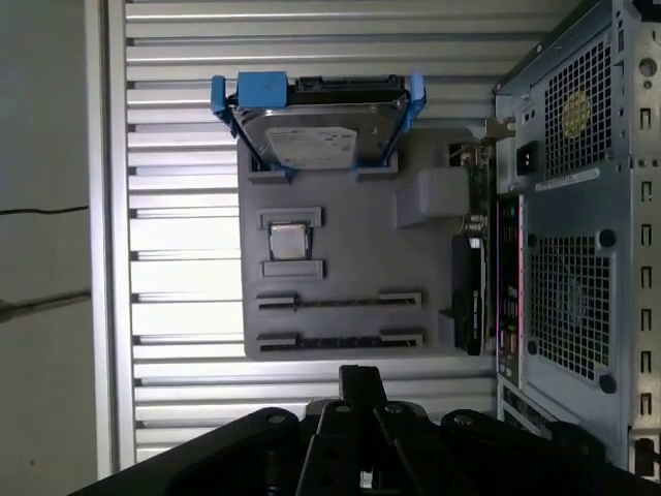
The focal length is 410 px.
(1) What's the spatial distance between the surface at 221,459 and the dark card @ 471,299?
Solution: 25 cm.
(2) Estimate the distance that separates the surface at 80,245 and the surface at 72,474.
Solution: 68 cm.
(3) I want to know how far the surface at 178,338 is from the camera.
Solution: 38 cm.
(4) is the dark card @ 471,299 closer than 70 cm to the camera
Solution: Yes.
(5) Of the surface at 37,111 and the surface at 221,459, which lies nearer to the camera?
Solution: The surface at 221,459.
